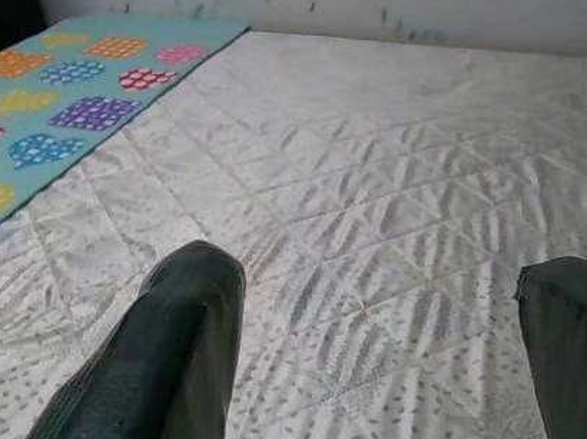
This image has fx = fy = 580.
(1) Are the camera and the spot at pixel [269, 272] separated by more than 40 cm? Answer yes or no.
Solution: Yes.
(2) Distance from the spot at pixel [175, 117] to the spot at pixel [453, 209]?
Solution: Looks like 57.2 cm.
(3) Q: distance between the spot at pixel [269, 272] and the spot at pixel [43, 240]?
Solution: Approximately 32.6 cm.
(4) Camera distance of the spot at pixel [43, 240]?
Solution: 82.3 cm from the camera.
(5) depth from camera for the spot at pixel [453, 209]
Solution: About 84.0 cm.
(6) What distance is the spot at pixel [66, 228] from the camera at?
Solution: Roughly 84.4 cm from the viewpoint.
(7) the spot at pixel [175, 117] or the spot at pixel [447, 162] nearer to camera
Solution: The spot at pixel [447, 162] is the nearer one.
(8) Quick one: depth of the spot at pixel [327, 143]?
Solution: Depth: 102.2 cm.
